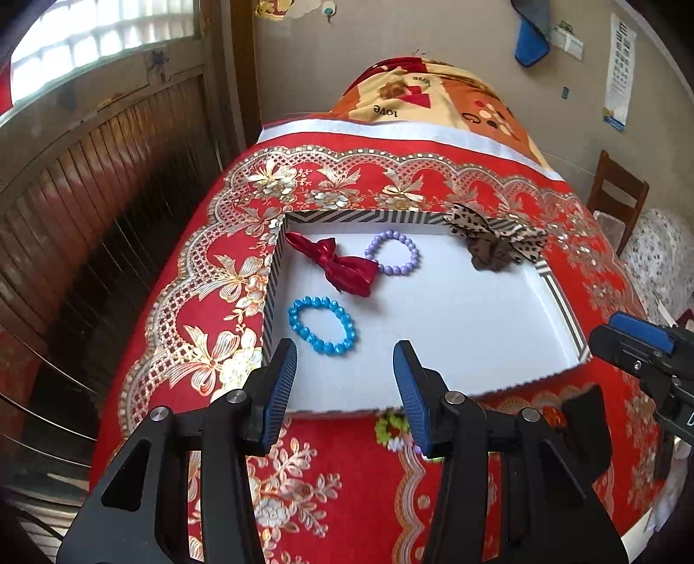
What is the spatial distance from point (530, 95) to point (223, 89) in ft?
3.047

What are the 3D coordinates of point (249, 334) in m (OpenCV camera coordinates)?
(-0.091, 0.048, 0.245)

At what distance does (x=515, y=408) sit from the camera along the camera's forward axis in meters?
0.198

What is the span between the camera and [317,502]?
15.5 centimetres

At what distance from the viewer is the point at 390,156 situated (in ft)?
1.410

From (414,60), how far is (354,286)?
28.17 inches

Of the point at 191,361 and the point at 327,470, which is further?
the point at 191,361

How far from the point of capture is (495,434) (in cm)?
6.3

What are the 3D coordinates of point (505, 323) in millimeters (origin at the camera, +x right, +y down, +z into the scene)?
(181, 43, 257)

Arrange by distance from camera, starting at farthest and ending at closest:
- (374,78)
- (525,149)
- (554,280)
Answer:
(374,78), (525,149), (554,280)

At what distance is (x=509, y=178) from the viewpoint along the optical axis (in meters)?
0.432

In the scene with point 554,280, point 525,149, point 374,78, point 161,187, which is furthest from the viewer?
point 374,78

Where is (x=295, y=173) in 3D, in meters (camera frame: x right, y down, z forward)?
(-0.081, -0.187, 0.419)

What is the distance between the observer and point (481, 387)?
21.3 cm

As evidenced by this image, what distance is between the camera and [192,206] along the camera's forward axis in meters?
0.530

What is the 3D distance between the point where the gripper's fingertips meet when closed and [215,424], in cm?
7.7

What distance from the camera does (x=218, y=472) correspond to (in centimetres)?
4.7

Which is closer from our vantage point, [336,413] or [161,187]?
[336,413]

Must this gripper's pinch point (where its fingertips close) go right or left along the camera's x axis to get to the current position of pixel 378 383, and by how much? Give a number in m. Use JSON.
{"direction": "right", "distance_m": 0.030}

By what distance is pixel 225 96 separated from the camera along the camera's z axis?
53.6 centimetres

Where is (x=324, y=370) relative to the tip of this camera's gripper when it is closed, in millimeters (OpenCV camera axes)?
(-17, 39, 92)

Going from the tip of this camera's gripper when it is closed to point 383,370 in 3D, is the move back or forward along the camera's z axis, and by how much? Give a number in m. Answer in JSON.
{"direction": "forward", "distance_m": 0.094}

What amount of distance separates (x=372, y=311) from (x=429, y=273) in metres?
0.088

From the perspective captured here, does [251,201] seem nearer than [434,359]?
No

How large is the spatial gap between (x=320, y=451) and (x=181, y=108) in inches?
24.78

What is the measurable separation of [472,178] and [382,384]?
1.317 feet

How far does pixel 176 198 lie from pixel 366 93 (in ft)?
1.645
